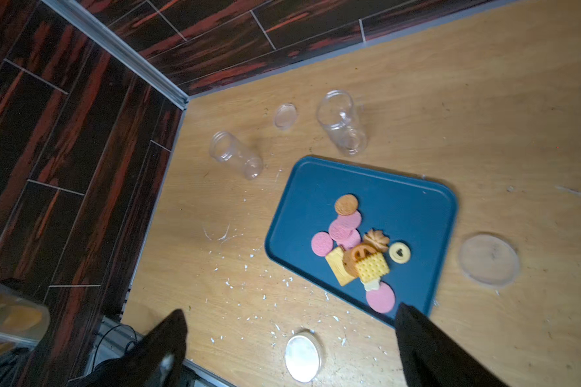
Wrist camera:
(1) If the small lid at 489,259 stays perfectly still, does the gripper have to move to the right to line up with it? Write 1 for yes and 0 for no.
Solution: 1
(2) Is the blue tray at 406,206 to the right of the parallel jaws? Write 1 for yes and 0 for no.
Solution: 1
